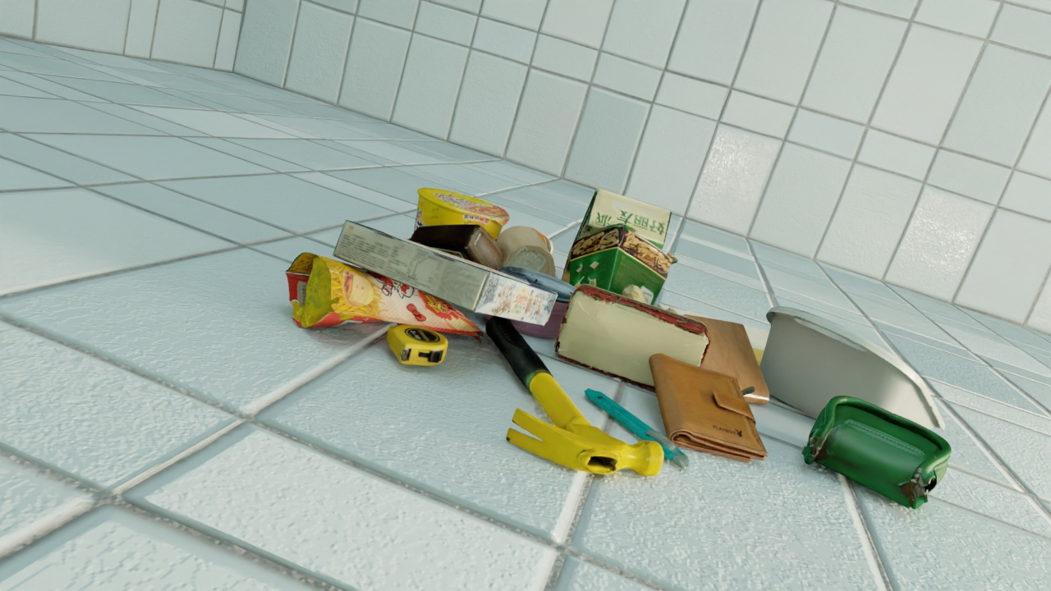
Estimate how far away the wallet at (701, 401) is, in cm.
79.3
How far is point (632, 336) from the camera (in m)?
0.841
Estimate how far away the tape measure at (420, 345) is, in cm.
74.5
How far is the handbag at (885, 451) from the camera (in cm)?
78.2
